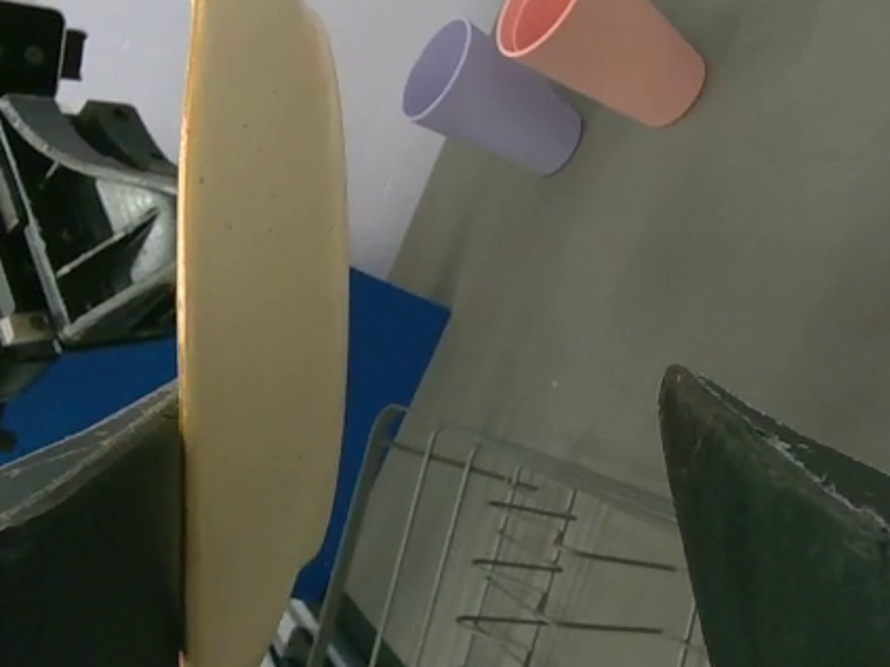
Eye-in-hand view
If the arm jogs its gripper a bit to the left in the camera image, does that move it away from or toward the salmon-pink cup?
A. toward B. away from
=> B
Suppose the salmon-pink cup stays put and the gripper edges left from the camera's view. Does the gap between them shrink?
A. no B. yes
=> A
